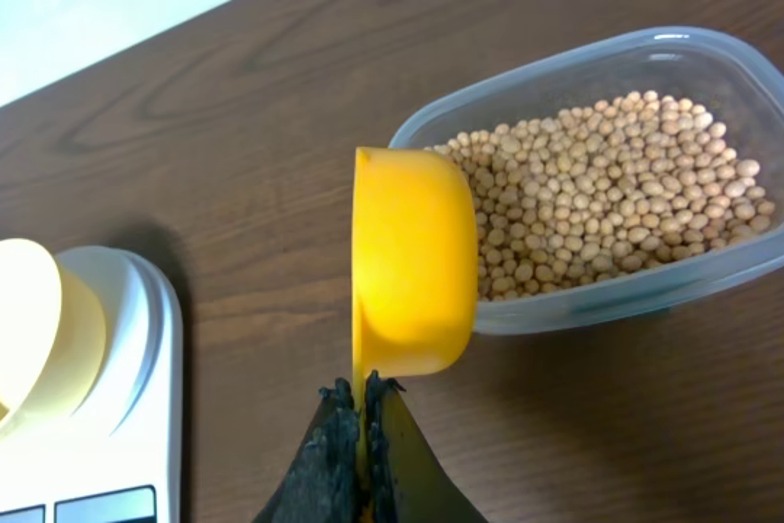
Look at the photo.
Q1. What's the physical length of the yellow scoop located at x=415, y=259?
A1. Approximately 2.2in

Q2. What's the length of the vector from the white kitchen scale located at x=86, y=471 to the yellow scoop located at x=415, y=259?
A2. Approximately 10.0in

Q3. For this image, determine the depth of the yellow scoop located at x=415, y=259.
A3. Approximately 4.2in

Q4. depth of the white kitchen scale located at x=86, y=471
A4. Approximately 10.3in

